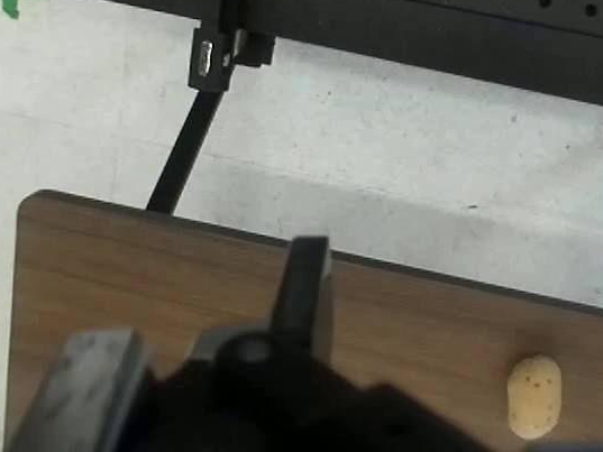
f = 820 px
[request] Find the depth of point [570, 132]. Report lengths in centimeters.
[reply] Approximately 121.1 cm.
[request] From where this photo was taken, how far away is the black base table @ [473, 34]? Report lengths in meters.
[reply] It's about 0.462 m away.
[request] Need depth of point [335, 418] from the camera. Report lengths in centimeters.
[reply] 9.7 cm.
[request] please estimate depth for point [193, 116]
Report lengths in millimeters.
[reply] The camera is 1092 mm from point [193, 116].
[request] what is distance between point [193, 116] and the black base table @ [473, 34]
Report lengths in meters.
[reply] Approximately 0.674 m.
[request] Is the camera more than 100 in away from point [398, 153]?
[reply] No
